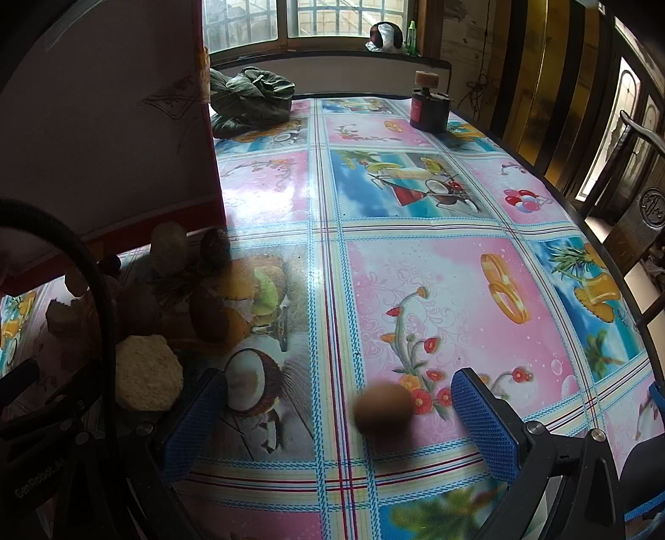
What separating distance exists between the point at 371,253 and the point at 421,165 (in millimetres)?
145

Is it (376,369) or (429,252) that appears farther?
(429,252)

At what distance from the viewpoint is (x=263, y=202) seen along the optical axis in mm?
198

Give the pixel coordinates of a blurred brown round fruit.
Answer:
(383, 409)

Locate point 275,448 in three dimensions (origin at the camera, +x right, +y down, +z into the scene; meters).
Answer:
(-0.024, 0.073, 0.088)

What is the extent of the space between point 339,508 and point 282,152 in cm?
29.8

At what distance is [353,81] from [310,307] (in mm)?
1225

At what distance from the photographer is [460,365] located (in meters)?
0.111

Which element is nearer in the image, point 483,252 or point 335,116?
point 483,252

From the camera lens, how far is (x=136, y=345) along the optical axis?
81 mm

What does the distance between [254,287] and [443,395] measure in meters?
0.113

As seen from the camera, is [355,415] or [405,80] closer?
[355,415]

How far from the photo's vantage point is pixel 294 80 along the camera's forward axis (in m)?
0.941

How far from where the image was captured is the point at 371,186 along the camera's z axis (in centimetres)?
21.0

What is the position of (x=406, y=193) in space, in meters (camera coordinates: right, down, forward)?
(0.060, -0.064, 0.205)

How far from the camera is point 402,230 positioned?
17.4cm

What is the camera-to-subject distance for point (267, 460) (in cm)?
8.4

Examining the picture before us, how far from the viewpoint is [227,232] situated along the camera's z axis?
0.177m
